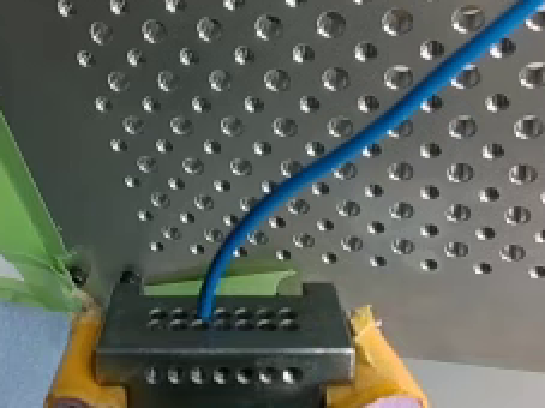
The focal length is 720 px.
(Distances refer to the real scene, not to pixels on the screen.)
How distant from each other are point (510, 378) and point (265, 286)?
128 millimetres

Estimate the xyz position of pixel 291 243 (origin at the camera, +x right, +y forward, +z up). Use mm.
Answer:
(8, 313, -17)

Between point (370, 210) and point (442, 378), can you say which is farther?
point (442, 378)

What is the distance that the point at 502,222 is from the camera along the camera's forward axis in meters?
0.280

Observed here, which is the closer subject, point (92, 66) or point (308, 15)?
point (308, 15)

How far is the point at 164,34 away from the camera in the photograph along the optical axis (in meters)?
0.251

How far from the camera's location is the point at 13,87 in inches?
11.15

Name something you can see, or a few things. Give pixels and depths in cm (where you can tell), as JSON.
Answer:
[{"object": "blue cable", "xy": [370, 128]}, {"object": "perforated table", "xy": [536, 226], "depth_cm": 27.8}]

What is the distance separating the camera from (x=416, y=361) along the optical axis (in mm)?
363

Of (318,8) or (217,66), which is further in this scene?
(217,66)

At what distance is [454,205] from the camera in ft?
0.914

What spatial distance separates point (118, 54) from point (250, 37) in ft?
0.166

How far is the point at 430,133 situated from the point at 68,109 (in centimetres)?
14.0

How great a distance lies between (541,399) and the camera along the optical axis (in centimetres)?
36.5

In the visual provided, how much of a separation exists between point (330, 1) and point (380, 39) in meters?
0.020

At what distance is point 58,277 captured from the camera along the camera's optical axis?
0.371 metres

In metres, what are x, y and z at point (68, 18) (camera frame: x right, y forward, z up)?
(-0.072, 0.254, 0.066)

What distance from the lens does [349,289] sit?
328 millimetres
